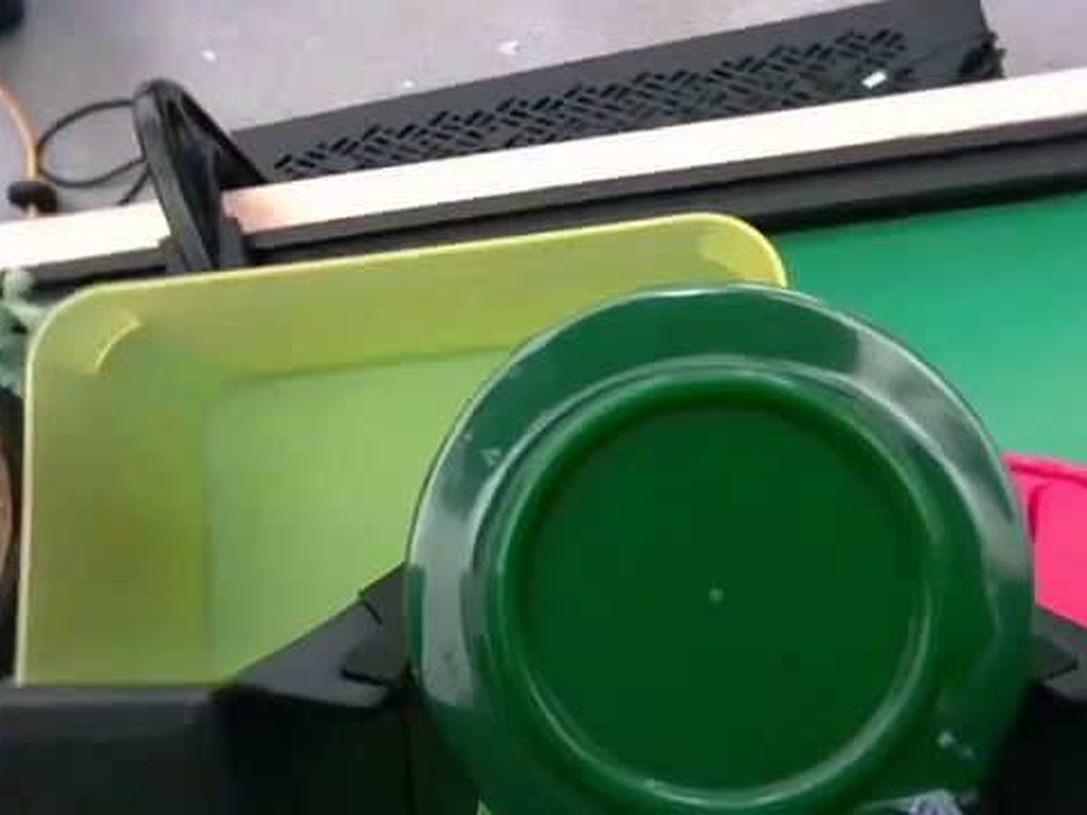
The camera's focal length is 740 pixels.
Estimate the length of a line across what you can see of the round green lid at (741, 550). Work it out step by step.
Physical size ≈ 5.0 cm
Edge pixels: (413, 550), (1026, 550)
Apparent size = 1026 − 413 = 613 px
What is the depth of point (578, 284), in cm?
20.2
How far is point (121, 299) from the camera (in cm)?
19.3
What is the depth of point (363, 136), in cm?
55.1
